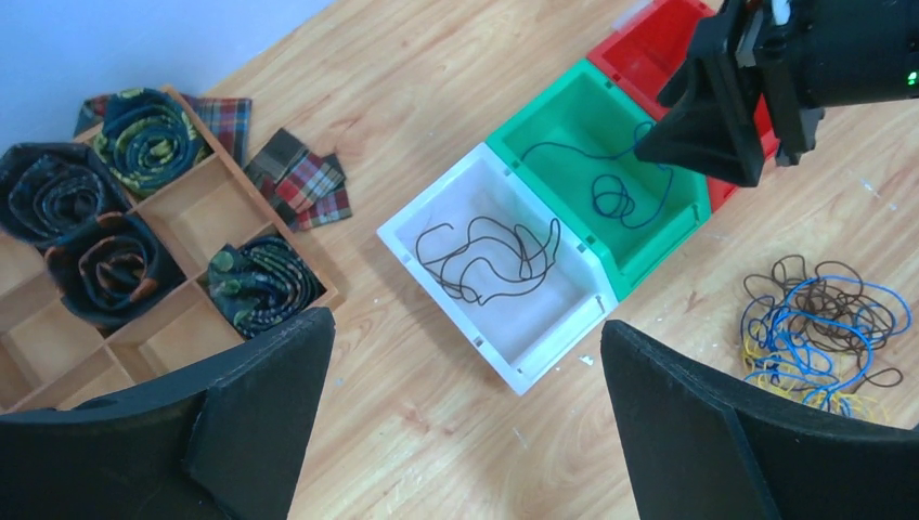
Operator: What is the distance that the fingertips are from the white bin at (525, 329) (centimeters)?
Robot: 30.1 cm
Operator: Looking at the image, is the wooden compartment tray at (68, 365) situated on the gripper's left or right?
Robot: Left
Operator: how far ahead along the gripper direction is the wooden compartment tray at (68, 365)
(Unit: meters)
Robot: 0.090 m
